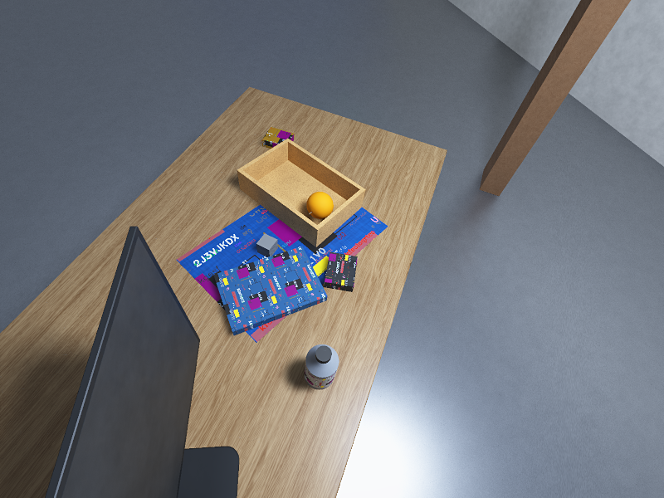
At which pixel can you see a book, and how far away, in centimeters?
(269,290), 85.9 centimeters

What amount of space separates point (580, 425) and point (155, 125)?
264.4 centimetres

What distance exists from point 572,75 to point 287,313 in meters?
1.599

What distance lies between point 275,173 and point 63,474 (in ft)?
3.038

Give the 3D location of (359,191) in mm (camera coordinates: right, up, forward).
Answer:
(77, 159, 1001)

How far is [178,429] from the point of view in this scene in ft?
1.868

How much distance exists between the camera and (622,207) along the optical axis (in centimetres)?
218.6

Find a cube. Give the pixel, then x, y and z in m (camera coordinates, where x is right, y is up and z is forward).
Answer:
(266, 246), at (-0.164, 0.007, 0.912)

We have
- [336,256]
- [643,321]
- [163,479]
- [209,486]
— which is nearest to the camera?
[163,479]

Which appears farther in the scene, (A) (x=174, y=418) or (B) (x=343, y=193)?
(B) (x=343, y=193)

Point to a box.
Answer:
(275, 137)

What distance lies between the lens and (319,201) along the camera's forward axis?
0.967m

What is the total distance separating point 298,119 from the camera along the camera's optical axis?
1283 mm

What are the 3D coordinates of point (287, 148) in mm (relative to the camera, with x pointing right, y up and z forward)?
(-136, 309, 1111)

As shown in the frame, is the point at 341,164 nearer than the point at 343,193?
No

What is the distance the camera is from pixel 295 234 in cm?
98.9

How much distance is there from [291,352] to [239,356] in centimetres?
11.3

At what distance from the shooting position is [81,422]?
309 mm

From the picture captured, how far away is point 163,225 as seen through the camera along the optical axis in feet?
3.175

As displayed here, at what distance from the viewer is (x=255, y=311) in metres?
0.824
